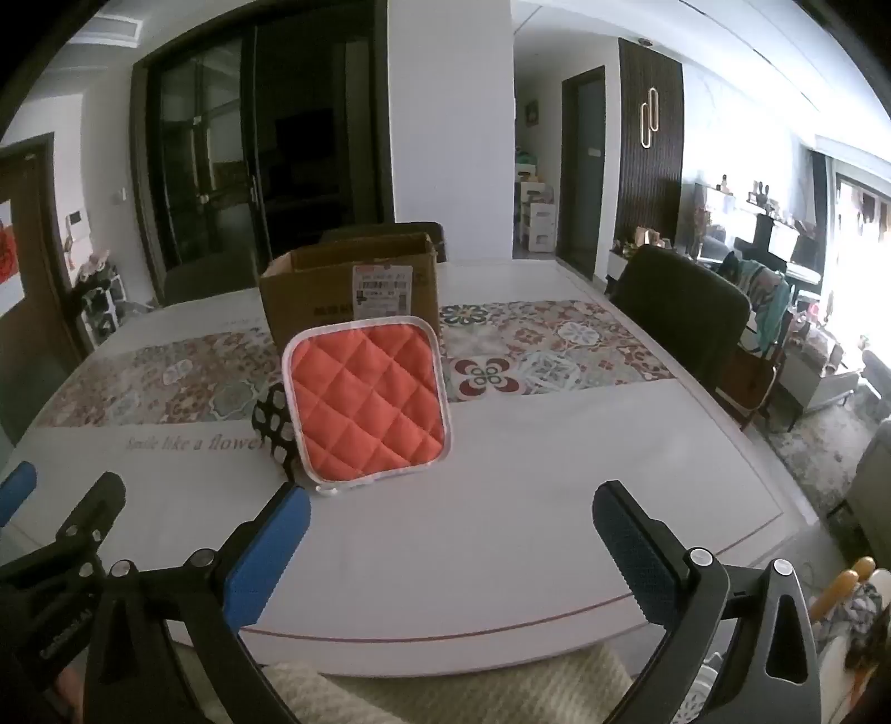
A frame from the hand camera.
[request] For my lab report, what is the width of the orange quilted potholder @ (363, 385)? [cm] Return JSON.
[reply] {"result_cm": 14.7}
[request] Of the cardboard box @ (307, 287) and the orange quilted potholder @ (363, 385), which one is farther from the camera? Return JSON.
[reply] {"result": "cardboard box"}
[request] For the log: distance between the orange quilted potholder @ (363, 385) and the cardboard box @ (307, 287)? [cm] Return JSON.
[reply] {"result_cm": 18.3}
